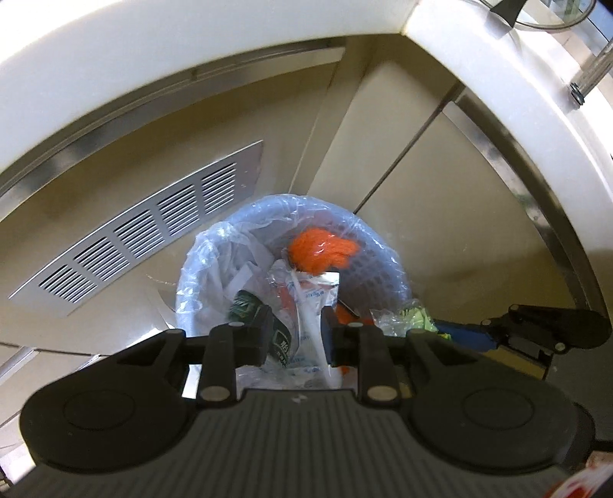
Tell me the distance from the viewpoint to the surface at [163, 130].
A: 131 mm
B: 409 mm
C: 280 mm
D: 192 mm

A

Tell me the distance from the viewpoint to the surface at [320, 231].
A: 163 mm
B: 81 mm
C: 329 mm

C

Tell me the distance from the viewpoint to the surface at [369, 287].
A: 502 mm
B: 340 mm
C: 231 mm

B

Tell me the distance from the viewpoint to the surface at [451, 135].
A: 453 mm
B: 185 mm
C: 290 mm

B

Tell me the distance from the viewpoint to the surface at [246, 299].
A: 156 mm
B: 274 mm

B

